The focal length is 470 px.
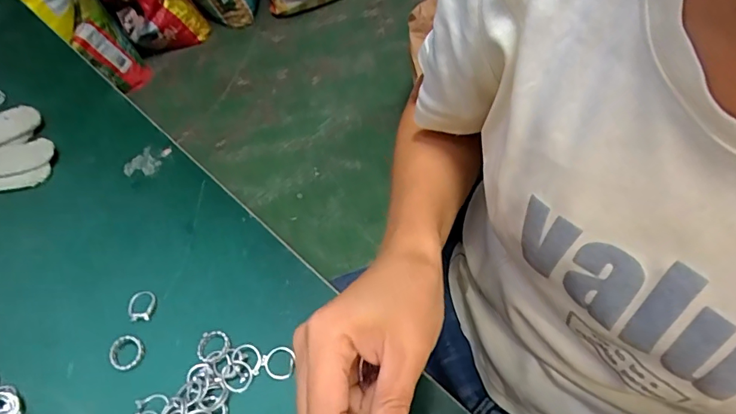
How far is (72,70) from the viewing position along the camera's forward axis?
514mm

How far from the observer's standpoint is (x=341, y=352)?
20.9 cm

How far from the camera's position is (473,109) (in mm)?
315

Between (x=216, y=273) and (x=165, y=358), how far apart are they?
0.073m

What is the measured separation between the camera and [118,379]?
34.1 cm

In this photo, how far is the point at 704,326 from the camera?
0.212m

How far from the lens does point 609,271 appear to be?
0.238 metres

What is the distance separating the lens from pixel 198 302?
14.48 inches

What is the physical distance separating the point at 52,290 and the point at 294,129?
1101mm

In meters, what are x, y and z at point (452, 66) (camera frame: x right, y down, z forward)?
(0.052, -0.086, 0.289)

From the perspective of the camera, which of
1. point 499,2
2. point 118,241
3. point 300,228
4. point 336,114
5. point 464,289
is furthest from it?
point 336,114

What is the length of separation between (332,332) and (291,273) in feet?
0.557

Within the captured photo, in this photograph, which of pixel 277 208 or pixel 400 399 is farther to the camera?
pixel 277 208

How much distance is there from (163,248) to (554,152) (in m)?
0.316

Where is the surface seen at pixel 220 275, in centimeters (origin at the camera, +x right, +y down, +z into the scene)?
(-11.9, 5.5, 37.9)

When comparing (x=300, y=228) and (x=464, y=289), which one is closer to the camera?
(x=464, y=289)

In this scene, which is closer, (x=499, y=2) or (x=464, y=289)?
(x=499, y=2)

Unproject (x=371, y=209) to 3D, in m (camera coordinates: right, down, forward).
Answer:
(0.009, 0.005, 1.238)

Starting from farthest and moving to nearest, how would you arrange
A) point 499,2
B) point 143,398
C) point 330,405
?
point 143,398 > point 499,2 > point 330,405

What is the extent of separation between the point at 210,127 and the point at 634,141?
150.1cm

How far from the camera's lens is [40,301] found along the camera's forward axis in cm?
38.2

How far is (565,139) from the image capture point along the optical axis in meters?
0.236

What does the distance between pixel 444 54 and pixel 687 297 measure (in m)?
0.181
